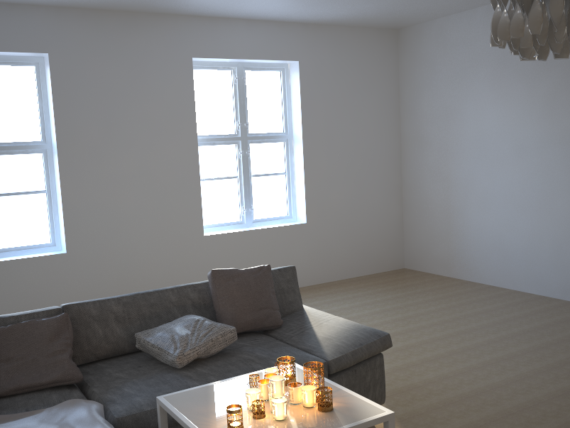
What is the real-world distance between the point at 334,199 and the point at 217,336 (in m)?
3.90

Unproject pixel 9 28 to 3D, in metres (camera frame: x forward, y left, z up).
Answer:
(5.15, 2.25, 1.52)

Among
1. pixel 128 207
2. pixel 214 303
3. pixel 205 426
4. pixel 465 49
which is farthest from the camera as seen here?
pixel 465 49

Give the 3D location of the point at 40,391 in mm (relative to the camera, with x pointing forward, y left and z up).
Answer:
(2952, 1150, -836)

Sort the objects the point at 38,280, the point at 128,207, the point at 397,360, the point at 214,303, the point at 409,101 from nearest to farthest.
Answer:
1. the point at 214,303
2. the point at 397,360
3. the point at 38,280
4. the point at 128,207
5. the point at 409,101

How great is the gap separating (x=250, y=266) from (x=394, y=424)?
4192mm

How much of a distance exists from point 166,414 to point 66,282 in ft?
10.7

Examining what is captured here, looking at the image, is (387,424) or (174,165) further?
(174,165)

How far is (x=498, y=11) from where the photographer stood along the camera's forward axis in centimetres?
184

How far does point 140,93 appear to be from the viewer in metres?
5.76

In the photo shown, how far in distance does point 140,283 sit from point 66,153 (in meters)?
1.36

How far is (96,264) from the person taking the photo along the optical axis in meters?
5.64

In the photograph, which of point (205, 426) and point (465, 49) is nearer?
point (205, 426)

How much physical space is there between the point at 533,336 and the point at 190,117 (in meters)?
3.57

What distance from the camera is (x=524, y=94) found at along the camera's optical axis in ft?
19.3

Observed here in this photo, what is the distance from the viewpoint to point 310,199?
679 centimetres

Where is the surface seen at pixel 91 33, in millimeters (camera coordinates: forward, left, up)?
(5498, 1684, 1572)

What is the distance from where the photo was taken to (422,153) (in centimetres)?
711

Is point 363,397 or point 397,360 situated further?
point 397,360

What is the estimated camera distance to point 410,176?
7320mm

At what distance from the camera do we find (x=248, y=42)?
20.6 ft

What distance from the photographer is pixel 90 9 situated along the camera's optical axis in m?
5.48

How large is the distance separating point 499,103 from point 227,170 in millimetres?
2783
